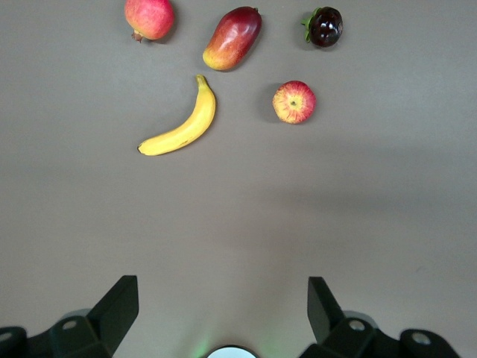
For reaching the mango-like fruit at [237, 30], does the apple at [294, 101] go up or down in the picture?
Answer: Up
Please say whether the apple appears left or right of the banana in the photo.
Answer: Right
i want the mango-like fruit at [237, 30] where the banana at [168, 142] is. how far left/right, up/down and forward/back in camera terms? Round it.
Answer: 13 cm left, 18 cm down and 7 cm forward
